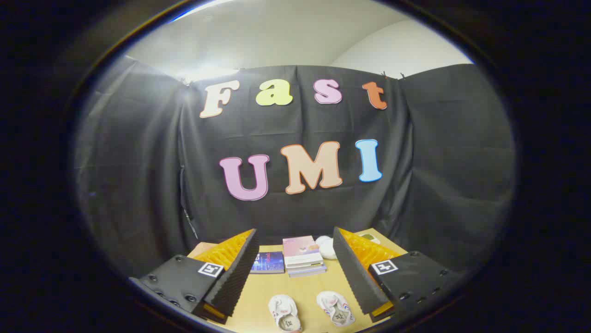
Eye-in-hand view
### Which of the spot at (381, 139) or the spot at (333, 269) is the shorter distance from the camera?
the spot at (333, 269)

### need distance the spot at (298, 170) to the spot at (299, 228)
417mm

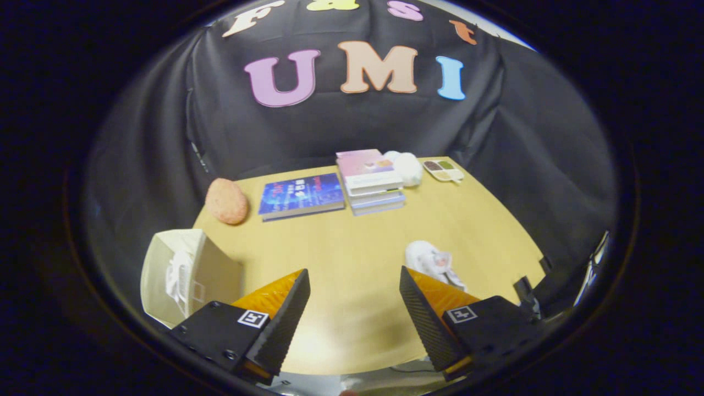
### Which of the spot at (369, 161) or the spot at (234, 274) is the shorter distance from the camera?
the spot at (234, 274)

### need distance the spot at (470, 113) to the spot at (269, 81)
1003mm

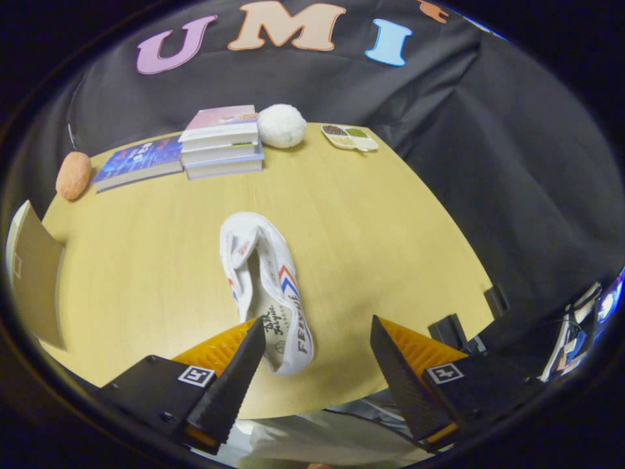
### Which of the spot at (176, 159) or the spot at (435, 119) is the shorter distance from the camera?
the spot at (176, 159)

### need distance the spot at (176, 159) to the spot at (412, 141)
948mm

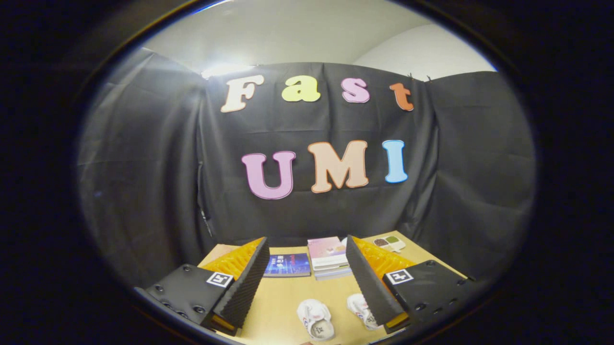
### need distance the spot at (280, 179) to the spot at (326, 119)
482mm

